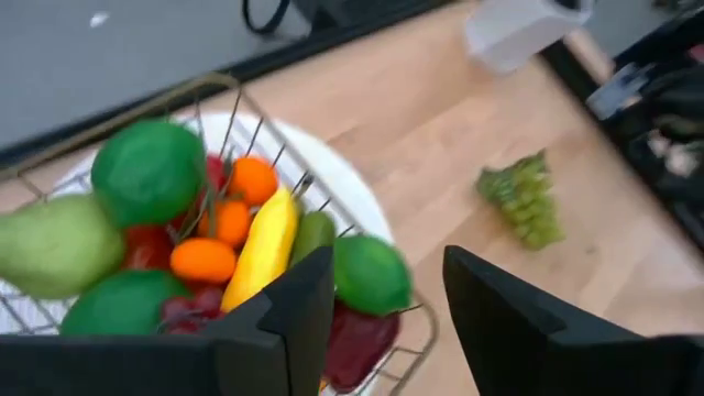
To find the banana at <262, 244> in the image after spotting the pear at <50, 248>, should I look right or left? right
From the camera's view, would pushing the banana at <262, 244> on its left side make it slide toward the pear at <50, 248>? no
